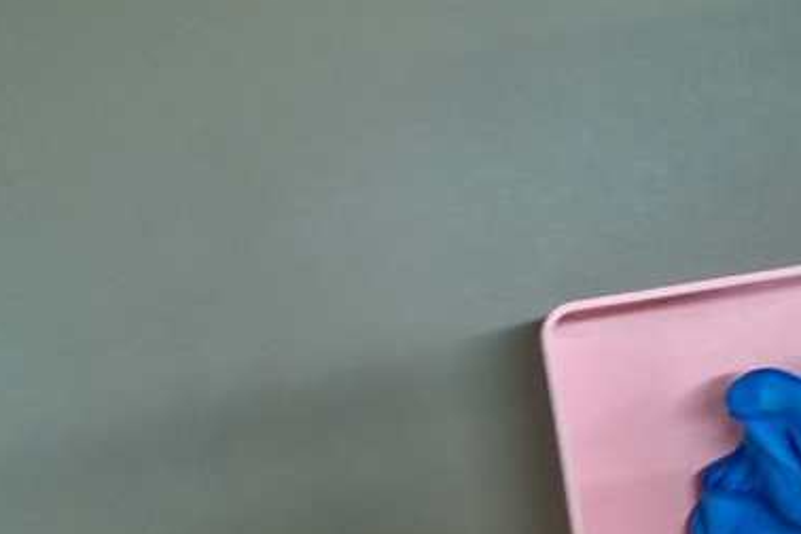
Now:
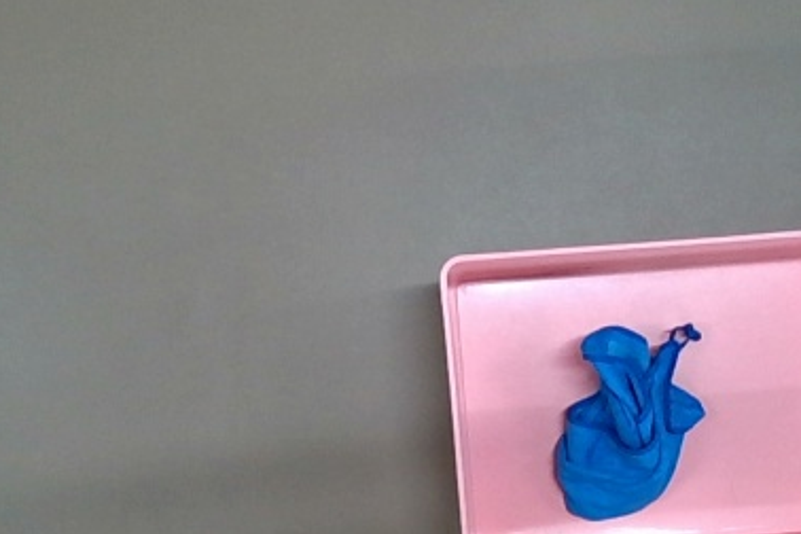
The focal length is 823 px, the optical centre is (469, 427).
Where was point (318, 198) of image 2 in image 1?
[357, 229]
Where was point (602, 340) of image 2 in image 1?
[753, 389]
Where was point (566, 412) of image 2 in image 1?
[699, 477]
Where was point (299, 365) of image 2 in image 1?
[350, 448]
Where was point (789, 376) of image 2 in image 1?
out of view
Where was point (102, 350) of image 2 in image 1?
[96, 450]
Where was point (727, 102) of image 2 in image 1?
out of view
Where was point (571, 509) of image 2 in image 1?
out of view
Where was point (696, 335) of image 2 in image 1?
out of view
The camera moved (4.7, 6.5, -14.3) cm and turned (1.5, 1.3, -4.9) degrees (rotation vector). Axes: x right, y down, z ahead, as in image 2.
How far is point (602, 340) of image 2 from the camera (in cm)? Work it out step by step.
In image 1: (753, 389)
Lens distortion: small
Corrected for the turn = (753, 389) rotated by (-1.5, -1.3, 4.9) degrees = (733, 434)
Shift in x = 733 - 602 = 131 px
Pixels from centre = 733 - 469 = 264 px
Depth = (focal length · move right - pixels from centre · move ahead) / shift = (823 · 4.7 - 264 · (-14.3)) / 131 = (3868.1 - (-3775.2)) / 131 = 7643.3 / 131 = 58.3 cm
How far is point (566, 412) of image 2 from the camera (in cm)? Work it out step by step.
In image 1: (699, 477)
Lens distortion: small
Corrected for the turn = (699, 477) rotated by (-1.5, -1.3, 4.9) degrees = (674, 517)
Shift in x = 674 - 566 = 108 px
Pixels from centre = 674 - 469 = 205 px
Depth = (focal length · move right - pixels from centre · move ahead) / shift = (823 · 4.7 - 205 · (-14.3)) / 108 = (3868.1 - (-2931.5)) / 108 = 6799.6 / 108 = 63.0 cm
